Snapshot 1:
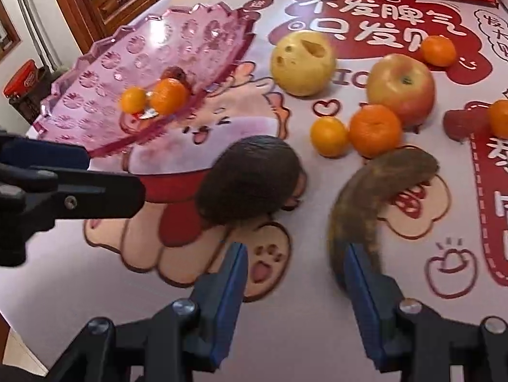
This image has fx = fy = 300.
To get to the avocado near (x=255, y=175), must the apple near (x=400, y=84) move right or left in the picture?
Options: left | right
left

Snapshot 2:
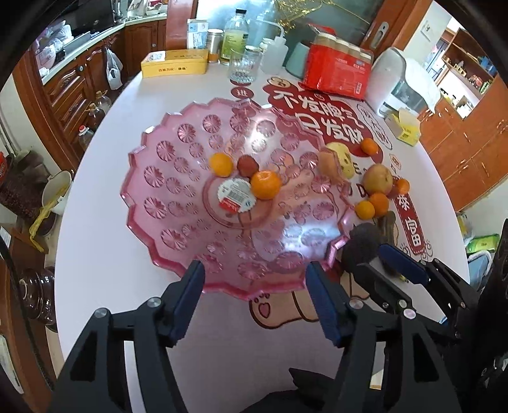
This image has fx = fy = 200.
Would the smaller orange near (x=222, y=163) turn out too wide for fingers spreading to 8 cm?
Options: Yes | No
No

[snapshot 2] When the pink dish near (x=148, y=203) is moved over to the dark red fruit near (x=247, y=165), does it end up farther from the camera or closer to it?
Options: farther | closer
farther

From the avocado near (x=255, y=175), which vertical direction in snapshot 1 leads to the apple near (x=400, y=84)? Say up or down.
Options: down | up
up

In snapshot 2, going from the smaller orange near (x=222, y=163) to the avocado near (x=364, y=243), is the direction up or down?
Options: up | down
down

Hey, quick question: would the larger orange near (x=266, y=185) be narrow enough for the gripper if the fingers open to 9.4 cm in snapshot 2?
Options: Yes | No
Yes

